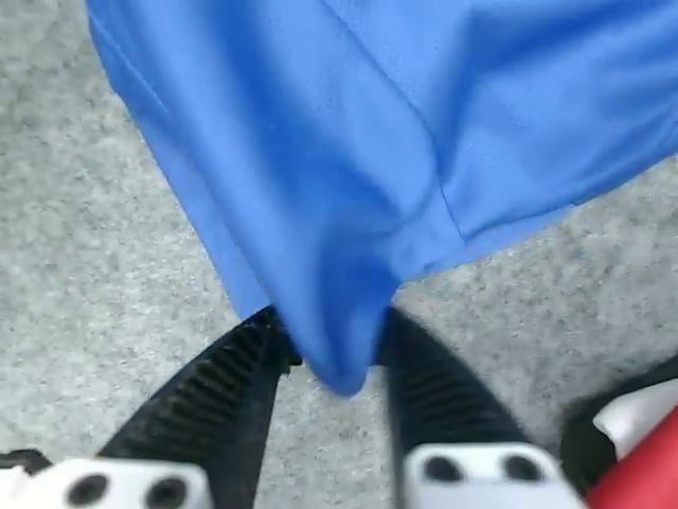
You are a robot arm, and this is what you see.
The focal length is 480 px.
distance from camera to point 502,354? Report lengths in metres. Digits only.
0.172
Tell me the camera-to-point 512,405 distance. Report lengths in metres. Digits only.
0.182
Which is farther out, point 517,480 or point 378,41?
point 378,41
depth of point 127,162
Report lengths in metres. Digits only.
0.144
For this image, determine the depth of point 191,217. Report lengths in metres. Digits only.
0.148
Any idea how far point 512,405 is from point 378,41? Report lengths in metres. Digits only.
0.138
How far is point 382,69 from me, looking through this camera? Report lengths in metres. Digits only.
0.130
